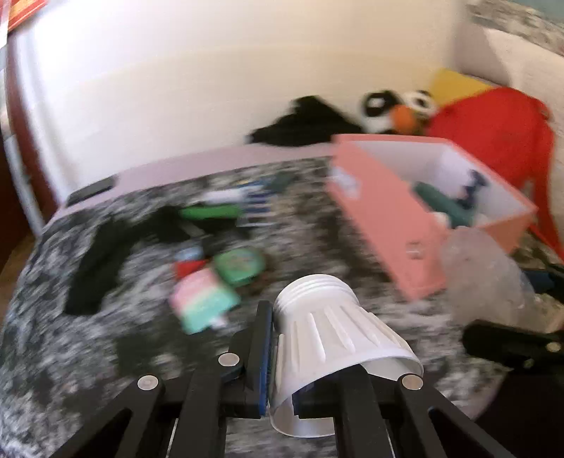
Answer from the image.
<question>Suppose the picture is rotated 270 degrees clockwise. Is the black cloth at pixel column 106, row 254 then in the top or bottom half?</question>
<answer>bottom</answer>
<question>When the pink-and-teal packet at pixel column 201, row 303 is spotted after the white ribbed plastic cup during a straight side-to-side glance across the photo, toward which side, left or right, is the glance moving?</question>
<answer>left</answer>
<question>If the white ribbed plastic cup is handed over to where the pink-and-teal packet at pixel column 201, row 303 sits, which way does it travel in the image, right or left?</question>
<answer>left</answer>
